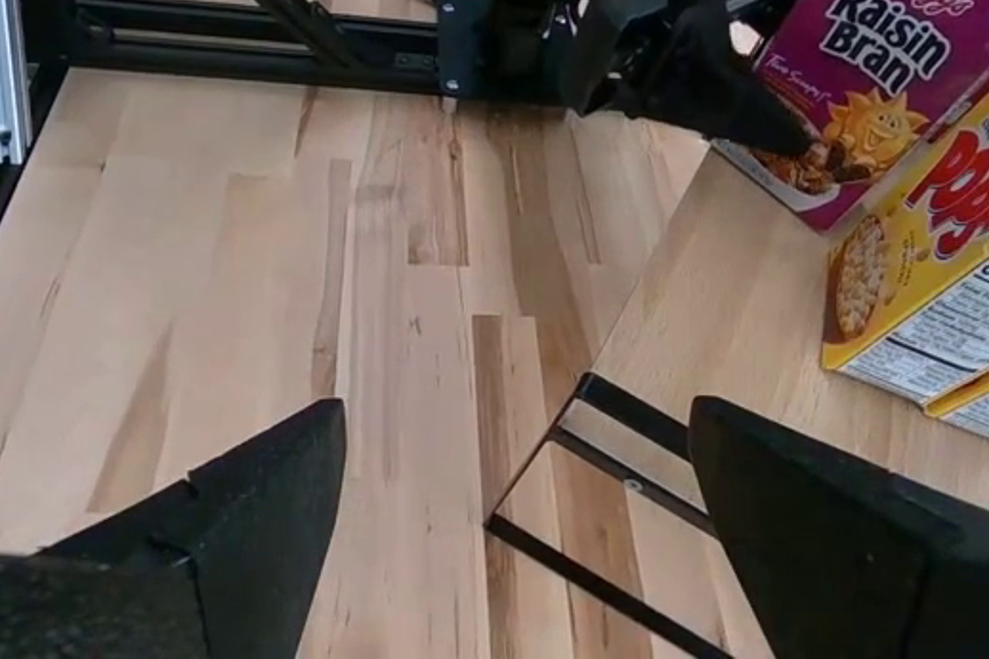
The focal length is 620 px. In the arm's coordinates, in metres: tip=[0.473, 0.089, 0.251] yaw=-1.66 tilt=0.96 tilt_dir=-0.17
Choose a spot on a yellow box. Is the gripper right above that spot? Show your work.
Yellow box: at (947, 260)
Going straight down, the gripper lands at: (428, 629)
Gap right in the image ≈ 0.154 m
Gap up in the image ≈ 0.083 m
Image right, in the arm's axes = (cos(yaw), sin(yaw)) = (cos(-1.66), sin(-1.66)) = (-0.089, -0.996)
Image up, in the arm's axes = (-sin(yaw), cos(yaw)) = (0.996, -0.089)
Move = gap right * image right + gap up * image up = 0.154 * (-0.089, -0.996) + 0.083 * (0.996, -0.089) = (0.069, -0.161) m
New position = tip + move = (0.473, 0.089) + (0.069, -0.161) = (0.542, -0.072) m
Distance to move = sqrt(0.069^2 + (-0.161)^2) = 0.175 m
Lined up (within 0.02 m)? 0.175 >= 0.02, so no
